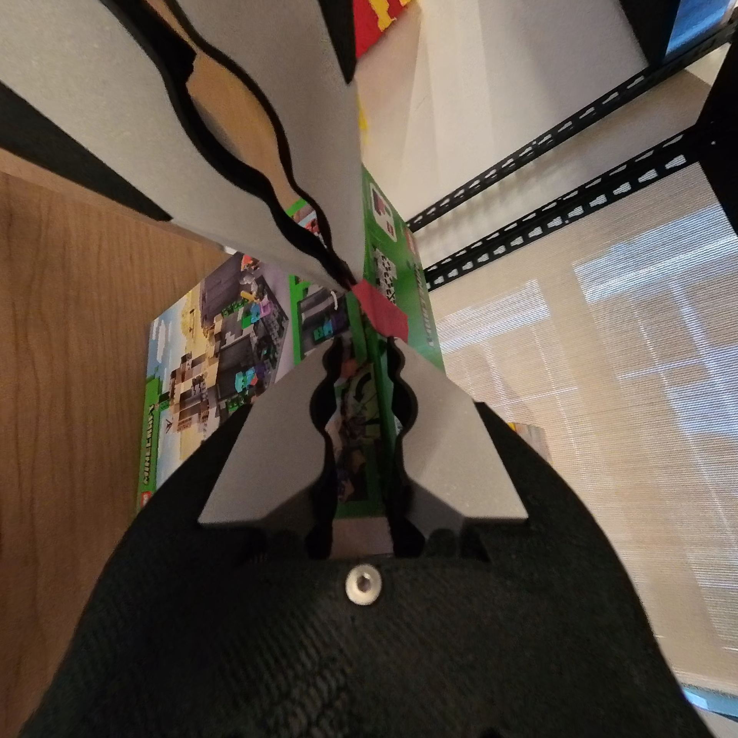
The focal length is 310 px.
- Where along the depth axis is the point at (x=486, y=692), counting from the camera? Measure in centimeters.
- ~4.0 cm
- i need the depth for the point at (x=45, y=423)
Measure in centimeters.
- ~23.6 cm
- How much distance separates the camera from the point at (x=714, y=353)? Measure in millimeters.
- ~406 mm
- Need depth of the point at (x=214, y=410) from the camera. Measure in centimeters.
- ~21.8 cm
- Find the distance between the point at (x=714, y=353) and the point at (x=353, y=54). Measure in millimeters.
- ~570 mm
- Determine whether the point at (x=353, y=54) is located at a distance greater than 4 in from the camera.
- No
